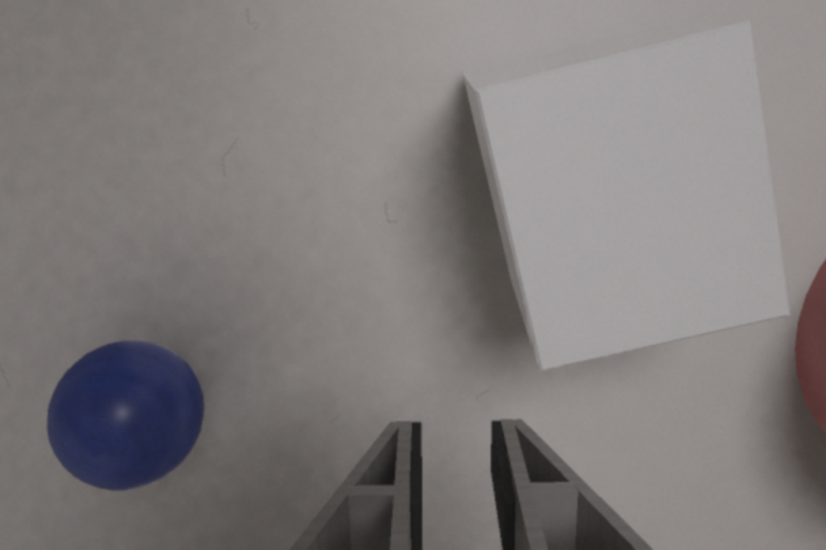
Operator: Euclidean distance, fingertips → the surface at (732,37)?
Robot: 9.7 cm
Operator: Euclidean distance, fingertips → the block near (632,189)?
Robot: 6.3 cm
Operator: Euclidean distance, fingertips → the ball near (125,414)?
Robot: 10.0 cm
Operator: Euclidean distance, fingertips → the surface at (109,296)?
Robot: 13.6 cm
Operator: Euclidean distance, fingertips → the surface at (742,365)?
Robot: 12.9 cm
